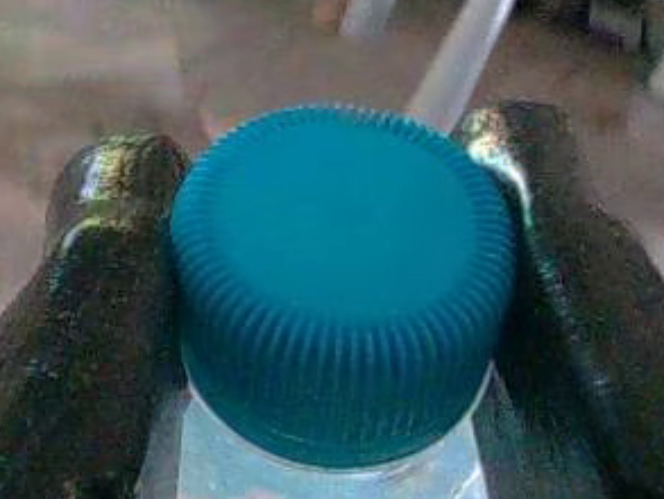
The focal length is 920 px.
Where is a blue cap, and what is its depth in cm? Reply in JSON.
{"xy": [343, 241], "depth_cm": 7.7}
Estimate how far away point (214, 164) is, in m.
0.084
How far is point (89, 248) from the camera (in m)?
0.075
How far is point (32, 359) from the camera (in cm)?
6.4
